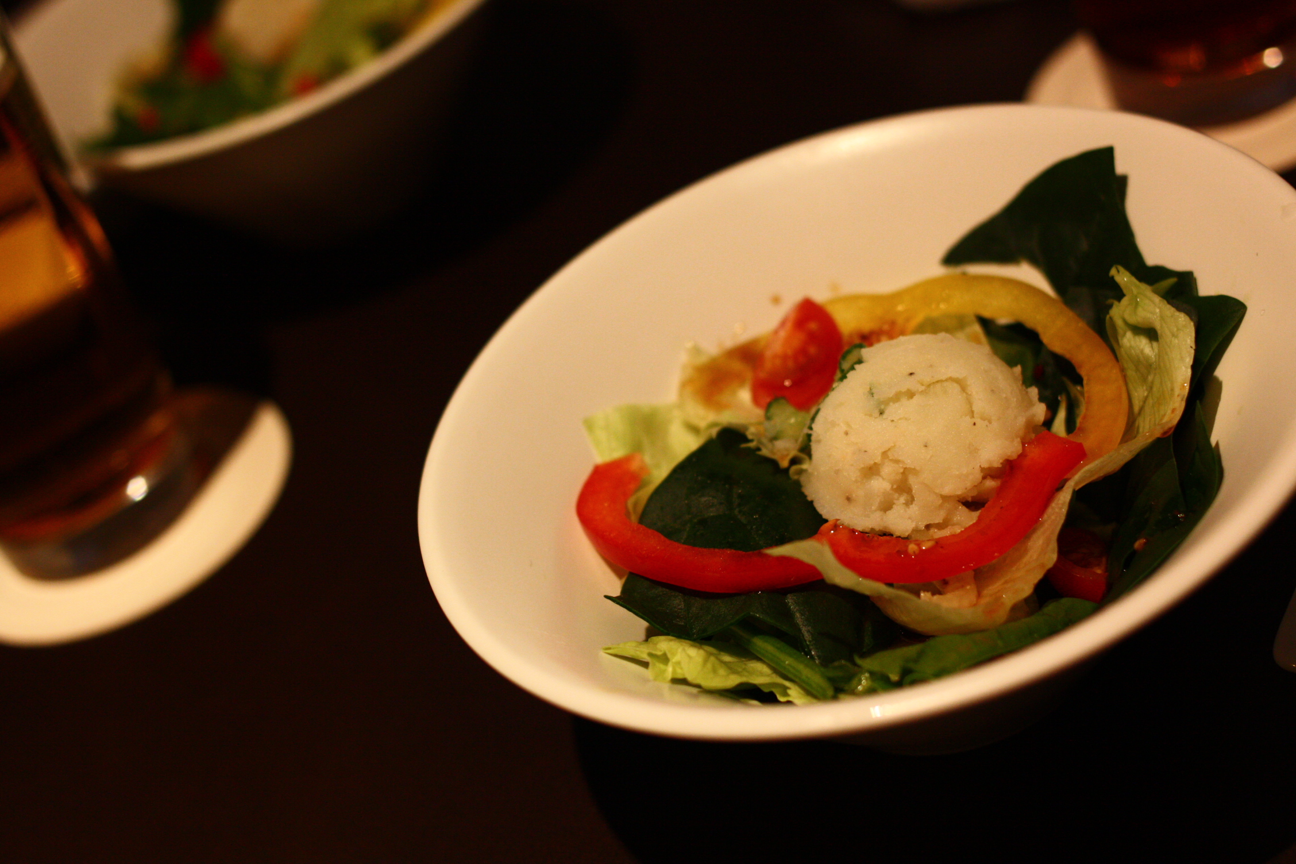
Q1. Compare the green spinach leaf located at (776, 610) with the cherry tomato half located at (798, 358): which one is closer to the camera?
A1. green spinach leaf

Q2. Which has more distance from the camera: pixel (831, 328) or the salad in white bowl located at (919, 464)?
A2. pixel (831, 328)

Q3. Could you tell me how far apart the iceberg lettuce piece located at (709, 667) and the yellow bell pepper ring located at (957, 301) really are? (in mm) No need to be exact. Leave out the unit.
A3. 82

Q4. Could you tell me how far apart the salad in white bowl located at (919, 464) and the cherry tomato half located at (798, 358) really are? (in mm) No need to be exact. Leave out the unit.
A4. 44

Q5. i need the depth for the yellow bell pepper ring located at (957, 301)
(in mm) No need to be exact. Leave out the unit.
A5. 255

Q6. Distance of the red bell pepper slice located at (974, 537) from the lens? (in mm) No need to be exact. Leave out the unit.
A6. 217

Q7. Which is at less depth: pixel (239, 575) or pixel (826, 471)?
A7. pixel (826, 471)

